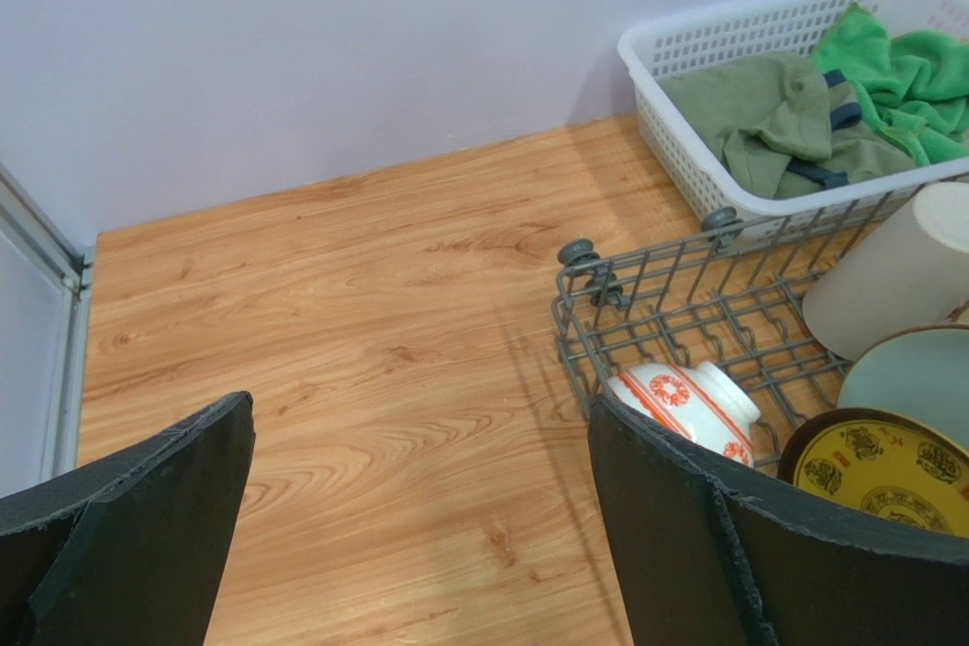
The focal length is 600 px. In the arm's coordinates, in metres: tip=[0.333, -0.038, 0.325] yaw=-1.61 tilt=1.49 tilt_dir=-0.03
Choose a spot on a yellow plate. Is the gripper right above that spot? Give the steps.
Yellow plate: pixel (889, 475)
Going straight down, the gripper lands at: (469, 627)
Error right in the picture ≈ 0.260 m
Error up in the picture ≈ 0.066 m
Picture right, in the arm's axes = (cos(yaw), sin(yaw)) = (cos(-1.61), sin(-1.61)) = (-0.039, -0.999)
Picture up, in the arm's axes = (-sin(yaw), cos(yaw)) = (0.999, -0.039)
Move = error right × picture right + error up × picture up = 0.260 × (-0.039, -0.999) + 0.066 × (0.999, -0.039) = (0.056, -0.262) m
Target = tip + move = (0.333, -0.038) + (0.056, -0.262) = (0.389, -0.300) m
Distance to move = √(0.056² + (-0.262)²) = 0.268 m
Lined up (within 0.02 m)? 0.268 ≥ 0.02, so no
